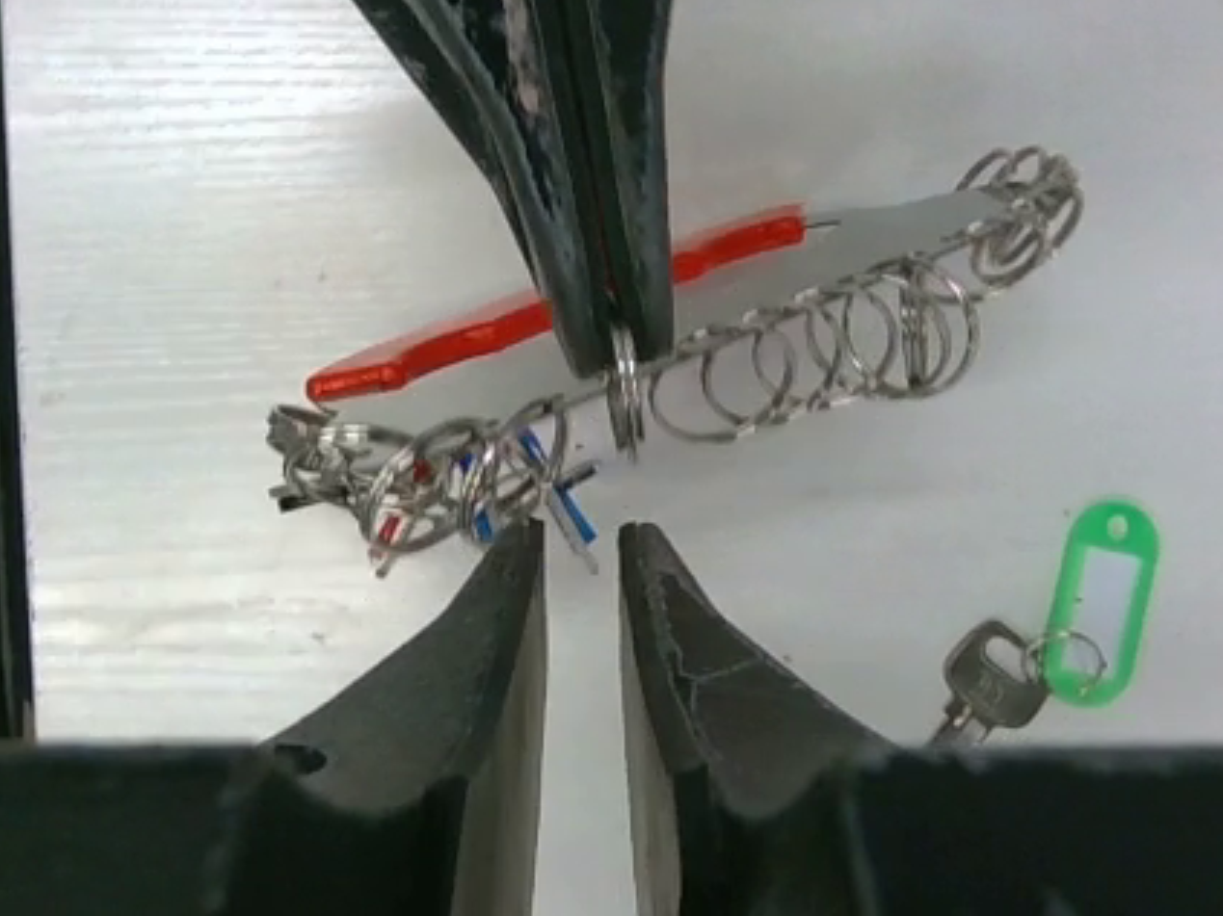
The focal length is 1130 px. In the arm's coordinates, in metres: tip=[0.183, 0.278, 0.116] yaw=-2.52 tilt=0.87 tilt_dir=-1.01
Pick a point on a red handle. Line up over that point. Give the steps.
Red handle: pixel (518, 319)
Where the gripper would land: (555, 484)
Error right in the image: about -0.008 m
Error up in the image: about 0.037 m
Image right, in the arm's axes = (cos(yaw), sin(yaw)) = (cos(-2.52), sin(-2.52)) = (-0.813, -0.582)
Image up, in the arm's axes = (-sin(yaw), cos(yaw)) = (0.582, -0.813)
Move = error right * image right + error up * image up = -0.008 * (-0.813, -0.582) + 0.037 * (0.582, -0.813) = (0.028, -0.025) m
Goal = tip + move = (0.183, 0.278) + (0.028, -0.025) = (0.211, 0.253) m
Distance to move = sqrt(0.028^2 + (-0.025)^2) = 0.038 m
Lined up before moving (within 0.02 m)? 0.038 >= 0.02, so no
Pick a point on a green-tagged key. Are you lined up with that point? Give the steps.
Green-tagged key: pixel (1108, 564)
Where the gripper would land: (555, 484)
Error right in the image: about 0.129 m
Error up in the image: about -0.020 m
Image right, in the arm's axes = (cos(yaw), sin(yaw)) = (cos(-2.52), sin(-2.52)) = (-0.813, -0.582)
Image up, in the arm's axes = (-sin(yaw), cos(yaw)) = (0.582, -0.813)
Move = error right * image right + error up * image up = 0.129 * (-0.813, -0.582) + (-0.020) * (0.582, -0.813) = (-0.117, -0.059) m
Goal = tip + move = (0.183, 0.278) + (-0.117, -0.059) = (0.066, 0.219) m
Distance to move = sqrt((-0.117)^2 + (-0.059)^2) = 0.131 m
Lined up (within 0.02 m)? 0.131 >= 0.02, so no
